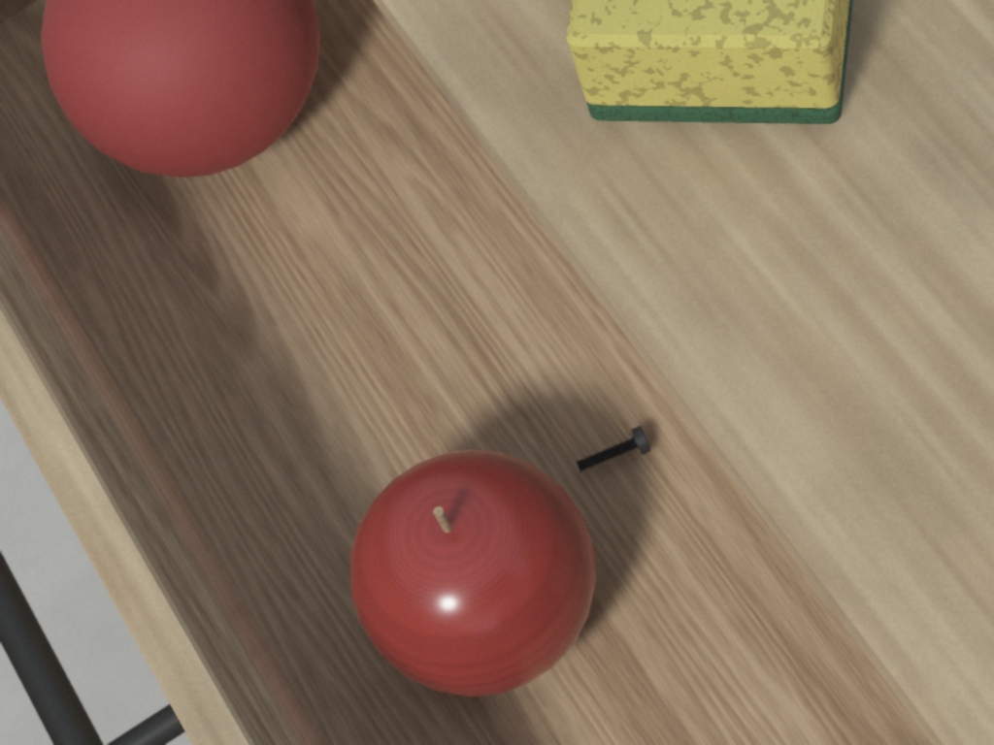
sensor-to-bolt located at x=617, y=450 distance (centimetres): 63
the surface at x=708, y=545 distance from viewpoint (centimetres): 61
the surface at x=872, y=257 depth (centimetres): 53
